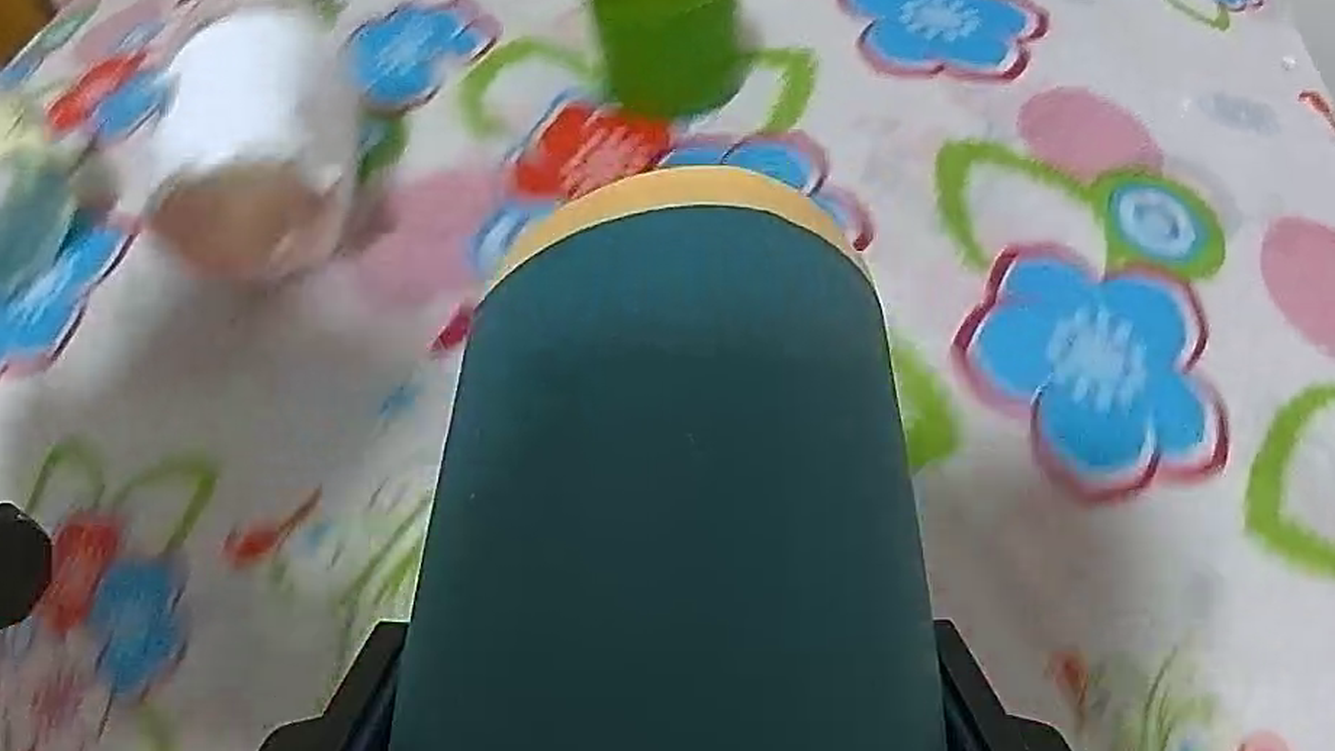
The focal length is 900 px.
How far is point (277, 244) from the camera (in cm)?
25.4
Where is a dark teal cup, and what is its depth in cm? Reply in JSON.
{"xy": [672, 598], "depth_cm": 8.6}
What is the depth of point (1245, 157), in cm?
26.7
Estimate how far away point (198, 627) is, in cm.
20.3
